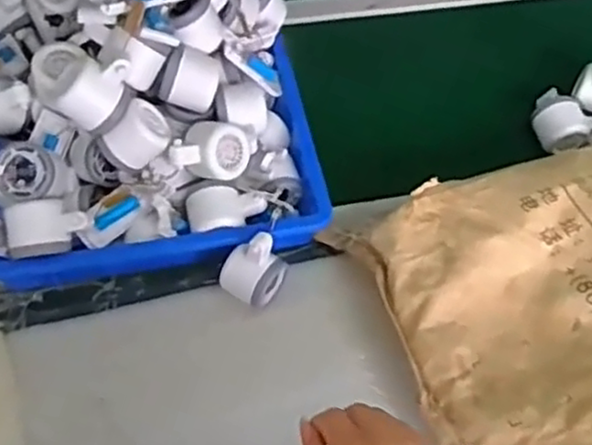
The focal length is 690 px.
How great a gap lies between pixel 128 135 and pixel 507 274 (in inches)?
15.64

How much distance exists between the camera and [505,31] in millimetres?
968

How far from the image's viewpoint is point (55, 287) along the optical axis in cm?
71.3

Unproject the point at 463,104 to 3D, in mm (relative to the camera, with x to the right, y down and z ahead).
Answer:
(240, -168, 1002)

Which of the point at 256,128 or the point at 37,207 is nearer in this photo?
the point at 37,207

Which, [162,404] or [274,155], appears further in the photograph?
[274,155]

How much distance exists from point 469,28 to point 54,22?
556 mm

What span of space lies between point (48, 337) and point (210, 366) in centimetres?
16.6

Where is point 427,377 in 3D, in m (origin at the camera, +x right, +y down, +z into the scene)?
(0.127, 0.150, 0.662)

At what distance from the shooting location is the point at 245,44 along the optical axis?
793 mm

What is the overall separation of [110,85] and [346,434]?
0.38 m

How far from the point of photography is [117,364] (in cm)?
68.7

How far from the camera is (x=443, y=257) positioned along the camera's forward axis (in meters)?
0.70

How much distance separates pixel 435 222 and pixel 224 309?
0.24 metres

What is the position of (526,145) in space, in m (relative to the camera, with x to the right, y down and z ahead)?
(0.320, -0.107, 0.967)

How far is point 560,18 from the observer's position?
975mm

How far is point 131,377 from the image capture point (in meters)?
0.69

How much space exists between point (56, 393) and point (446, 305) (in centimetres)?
38.9

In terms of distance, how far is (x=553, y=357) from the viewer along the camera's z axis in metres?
0.64

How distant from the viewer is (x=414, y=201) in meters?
0.72
